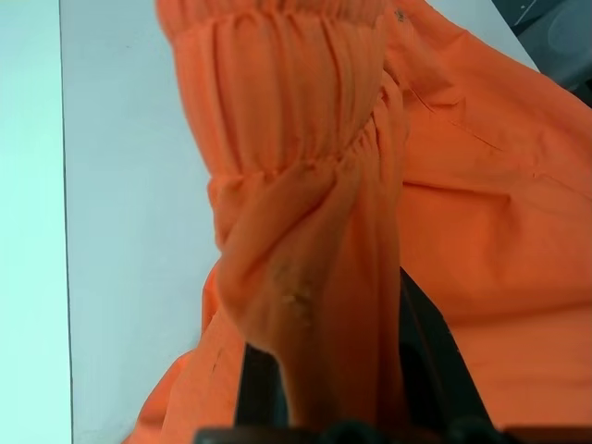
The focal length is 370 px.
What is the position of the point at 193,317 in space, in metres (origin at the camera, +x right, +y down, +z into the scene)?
(-0.071, 0.065, 0.251)

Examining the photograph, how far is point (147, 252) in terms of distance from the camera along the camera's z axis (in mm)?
275

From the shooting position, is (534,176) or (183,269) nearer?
(534,176)

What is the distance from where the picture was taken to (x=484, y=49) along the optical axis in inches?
7.76

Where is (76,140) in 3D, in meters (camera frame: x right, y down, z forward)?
(-0.202, -0.077, 0.329)

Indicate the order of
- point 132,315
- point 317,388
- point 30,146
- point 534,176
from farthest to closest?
1. point 30,146
2. point 132,315
3. point 534,176
4. point 317,388

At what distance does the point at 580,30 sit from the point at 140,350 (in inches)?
19.70

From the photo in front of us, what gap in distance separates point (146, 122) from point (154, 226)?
99 mm

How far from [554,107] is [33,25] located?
50.2 cm

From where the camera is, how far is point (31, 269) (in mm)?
298

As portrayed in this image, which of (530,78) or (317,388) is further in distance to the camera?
(530,78)

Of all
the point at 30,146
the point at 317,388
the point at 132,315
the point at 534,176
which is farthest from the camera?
the point at 30,146

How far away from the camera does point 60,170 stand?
32.2cm

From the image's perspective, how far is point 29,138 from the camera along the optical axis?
345 mm

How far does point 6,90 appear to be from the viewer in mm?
375

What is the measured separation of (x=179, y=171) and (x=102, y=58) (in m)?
0.172

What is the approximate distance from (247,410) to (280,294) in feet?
0.074

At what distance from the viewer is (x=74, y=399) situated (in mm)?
256

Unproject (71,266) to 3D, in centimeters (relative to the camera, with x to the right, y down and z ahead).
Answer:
(-18.1, 3.5, 28.9)

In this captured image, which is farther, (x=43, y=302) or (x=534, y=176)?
(x=43, y=302)

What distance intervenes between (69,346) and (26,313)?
0.055 metres

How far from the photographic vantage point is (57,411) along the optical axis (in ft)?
0.841

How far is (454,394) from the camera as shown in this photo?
0.061 meters
